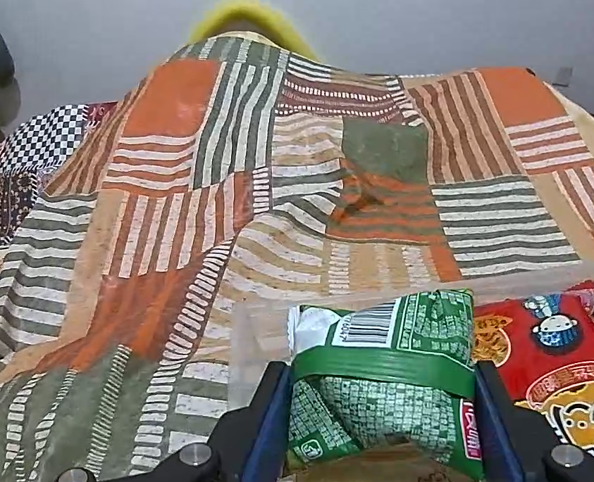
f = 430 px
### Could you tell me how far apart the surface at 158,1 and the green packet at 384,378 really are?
Around 146.7 cm.

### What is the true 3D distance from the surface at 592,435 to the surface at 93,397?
Just about 24.1 cm.

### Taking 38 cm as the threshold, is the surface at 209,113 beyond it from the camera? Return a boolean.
True

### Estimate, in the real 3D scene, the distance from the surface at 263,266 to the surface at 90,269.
21.3 cm

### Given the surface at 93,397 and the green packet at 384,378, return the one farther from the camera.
The surface at 93,397 lies farther out.

